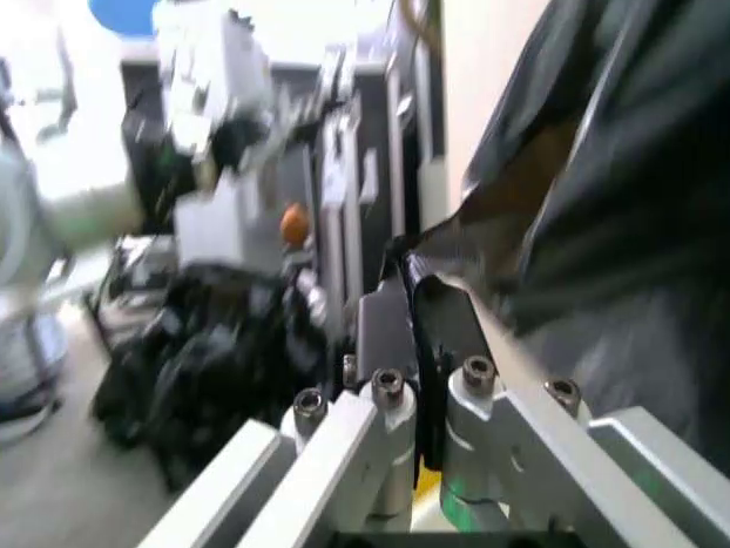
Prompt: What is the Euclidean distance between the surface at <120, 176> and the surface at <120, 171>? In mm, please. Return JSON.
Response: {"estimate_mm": 3}

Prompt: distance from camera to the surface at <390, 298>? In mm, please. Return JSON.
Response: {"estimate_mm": 122}

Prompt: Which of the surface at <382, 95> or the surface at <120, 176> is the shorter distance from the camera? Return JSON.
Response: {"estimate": "surface at <120, 176>"}

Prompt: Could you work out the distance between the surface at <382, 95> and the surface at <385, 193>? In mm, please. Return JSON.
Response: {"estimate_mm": 223}

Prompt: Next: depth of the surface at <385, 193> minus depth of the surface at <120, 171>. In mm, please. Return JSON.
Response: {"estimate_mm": 920}

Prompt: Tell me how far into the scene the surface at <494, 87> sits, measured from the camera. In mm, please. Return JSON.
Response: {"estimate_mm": 638}

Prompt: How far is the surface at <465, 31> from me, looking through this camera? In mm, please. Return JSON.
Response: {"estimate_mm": 704}

